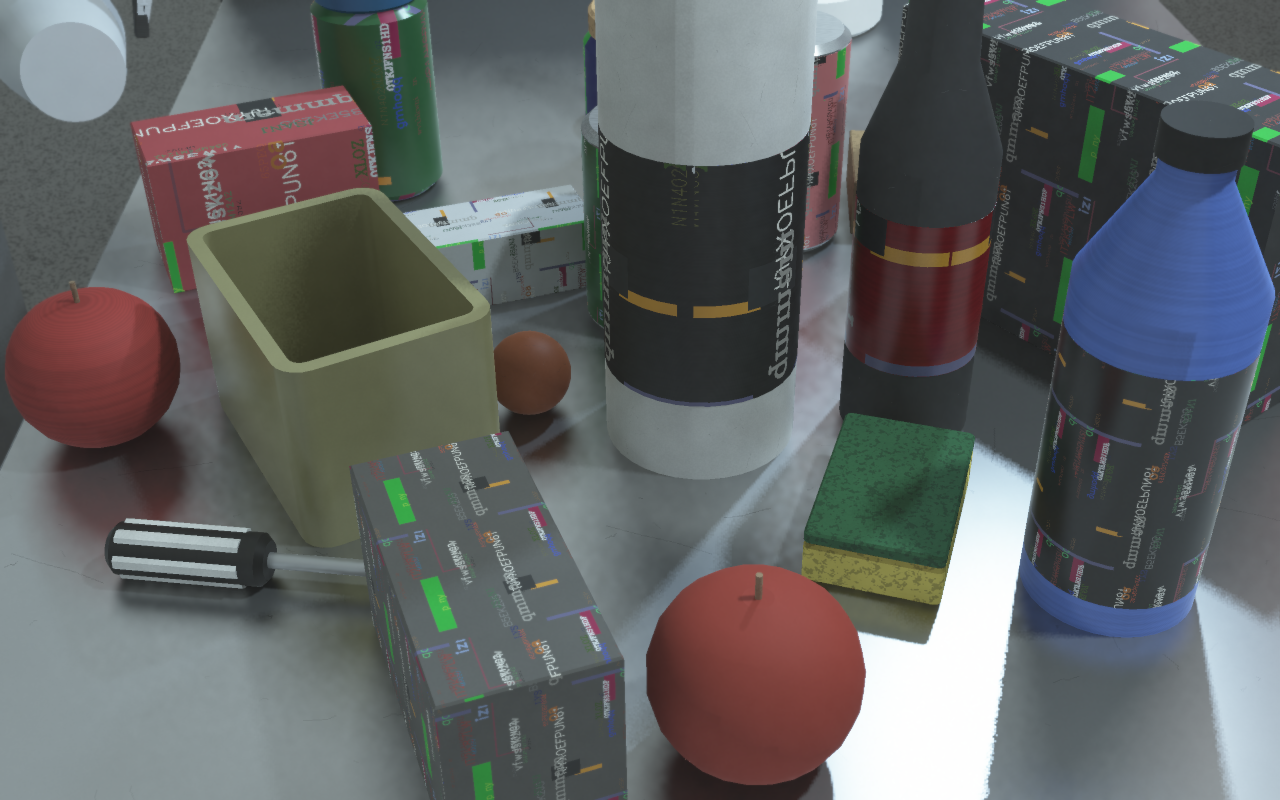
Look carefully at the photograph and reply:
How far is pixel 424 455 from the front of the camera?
1.832 feet

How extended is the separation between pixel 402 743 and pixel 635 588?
119 mm

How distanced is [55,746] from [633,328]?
28.0 cm

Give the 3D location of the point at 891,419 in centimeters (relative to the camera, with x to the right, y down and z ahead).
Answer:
(11.5, 0.9, 68.5)

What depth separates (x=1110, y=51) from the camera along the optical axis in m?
0.70

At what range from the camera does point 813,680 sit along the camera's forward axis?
0.49m

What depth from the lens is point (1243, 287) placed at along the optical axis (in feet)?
1.68

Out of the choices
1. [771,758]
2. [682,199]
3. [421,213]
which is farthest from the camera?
[421,213]

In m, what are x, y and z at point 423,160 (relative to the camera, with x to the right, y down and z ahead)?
(-0.129, -0.142, 0.892)

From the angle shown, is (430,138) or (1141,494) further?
(430,138)

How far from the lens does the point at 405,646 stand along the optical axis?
1.625 feet

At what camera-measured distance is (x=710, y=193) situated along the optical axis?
593 mm

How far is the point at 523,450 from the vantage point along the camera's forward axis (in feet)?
2.28

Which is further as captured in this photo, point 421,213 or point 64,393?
point 421,213

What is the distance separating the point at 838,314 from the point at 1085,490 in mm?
250

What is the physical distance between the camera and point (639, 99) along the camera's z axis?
580 millimetres

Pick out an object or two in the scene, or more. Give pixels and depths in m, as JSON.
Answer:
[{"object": "sponge", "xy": [889, 508], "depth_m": 0.615}, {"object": "screwdriver", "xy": [207, 555], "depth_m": 0.606}]

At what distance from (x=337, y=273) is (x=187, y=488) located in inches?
5.04
